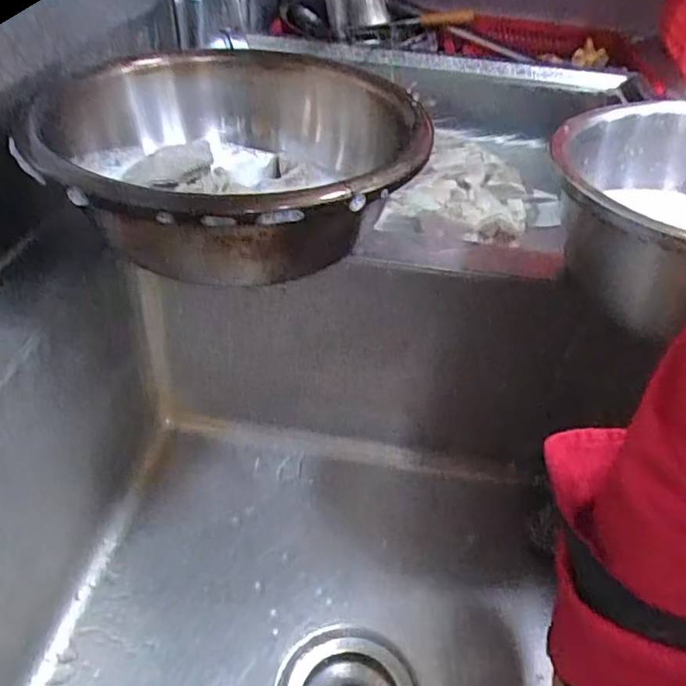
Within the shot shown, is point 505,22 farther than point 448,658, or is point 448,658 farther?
point 505,22

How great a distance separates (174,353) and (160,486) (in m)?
0.14

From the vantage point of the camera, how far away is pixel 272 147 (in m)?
0.59

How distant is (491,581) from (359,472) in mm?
169

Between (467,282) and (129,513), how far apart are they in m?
0.39

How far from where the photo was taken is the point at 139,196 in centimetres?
36.6

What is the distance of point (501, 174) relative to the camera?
2.465 feet

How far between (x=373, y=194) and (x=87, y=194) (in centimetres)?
17.8

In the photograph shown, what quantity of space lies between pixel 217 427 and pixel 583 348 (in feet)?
1.26

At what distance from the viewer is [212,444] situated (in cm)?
67.3

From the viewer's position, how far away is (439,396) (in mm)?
625

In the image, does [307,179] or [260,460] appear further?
[260,460]

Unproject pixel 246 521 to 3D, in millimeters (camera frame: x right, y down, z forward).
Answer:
(-96, 178, 612)

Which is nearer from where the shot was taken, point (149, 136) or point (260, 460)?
point (149, 136)

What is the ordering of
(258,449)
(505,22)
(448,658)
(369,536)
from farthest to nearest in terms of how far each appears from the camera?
(505,22)
(258,449)
(369,536)
(448,658)

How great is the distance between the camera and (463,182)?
71.0 centimetres

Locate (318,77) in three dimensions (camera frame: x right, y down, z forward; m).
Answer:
(-0.022, -0.240, 0.559)

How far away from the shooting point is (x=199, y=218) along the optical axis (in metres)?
0.37

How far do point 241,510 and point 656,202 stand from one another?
1.650 feet

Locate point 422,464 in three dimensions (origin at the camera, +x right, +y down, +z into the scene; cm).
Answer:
(8.5, 13.0, 65.8)

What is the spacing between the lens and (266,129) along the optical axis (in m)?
0.57

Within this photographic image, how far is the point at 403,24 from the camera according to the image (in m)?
1.18

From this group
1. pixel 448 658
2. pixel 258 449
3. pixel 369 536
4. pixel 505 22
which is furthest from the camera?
pixel 505 22
